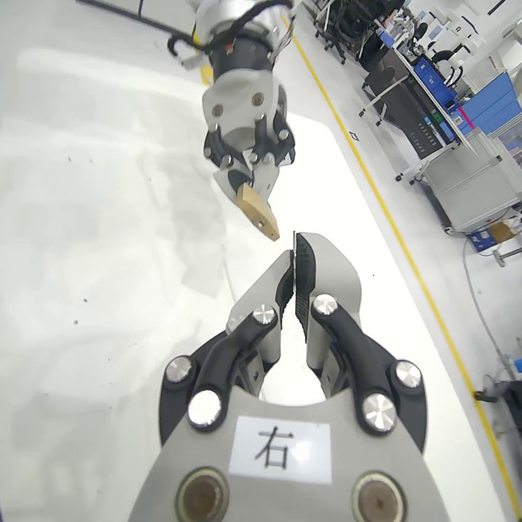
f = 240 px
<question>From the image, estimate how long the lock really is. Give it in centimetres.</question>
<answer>5</answer>
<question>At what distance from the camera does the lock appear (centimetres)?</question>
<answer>19</answer>
